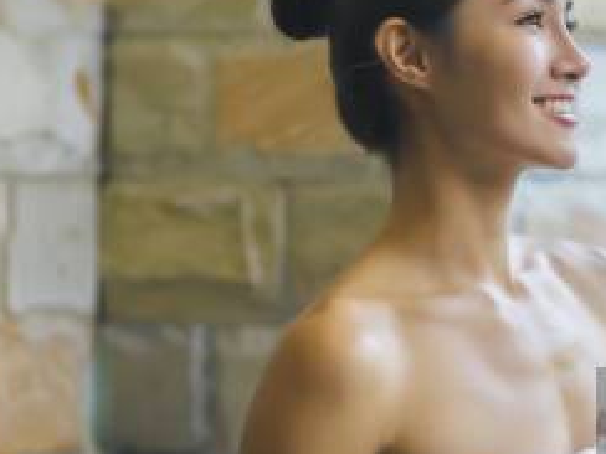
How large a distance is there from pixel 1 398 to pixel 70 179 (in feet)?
1.28

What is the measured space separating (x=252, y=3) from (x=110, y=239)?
480 mm

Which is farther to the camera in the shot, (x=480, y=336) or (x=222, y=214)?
(x=222, y=214)

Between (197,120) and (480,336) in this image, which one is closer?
(480,336)

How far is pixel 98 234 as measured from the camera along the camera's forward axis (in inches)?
244

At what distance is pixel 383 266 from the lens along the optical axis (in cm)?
381

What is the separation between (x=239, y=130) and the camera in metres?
6.02

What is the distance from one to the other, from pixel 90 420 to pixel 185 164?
0.45m

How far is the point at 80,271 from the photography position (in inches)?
243

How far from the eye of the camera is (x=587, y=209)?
6165 mm

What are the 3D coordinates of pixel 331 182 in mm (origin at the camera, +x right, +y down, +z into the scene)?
(44, -69, 5889)

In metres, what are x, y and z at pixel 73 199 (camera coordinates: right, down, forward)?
(-0.37, -0.04, 6.13)

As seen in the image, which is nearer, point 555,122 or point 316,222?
point 555,122

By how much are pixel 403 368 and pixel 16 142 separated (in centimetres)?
237

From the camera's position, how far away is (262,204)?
5.99 m

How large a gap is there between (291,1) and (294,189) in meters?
1.94

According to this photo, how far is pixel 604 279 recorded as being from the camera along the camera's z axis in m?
4.13

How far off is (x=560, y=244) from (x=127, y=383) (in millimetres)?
2132

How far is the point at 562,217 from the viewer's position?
608cm

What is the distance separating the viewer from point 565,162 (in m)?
3.82

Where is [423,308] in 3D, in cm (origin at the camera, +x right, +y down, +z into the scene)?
(12, 8, 377)
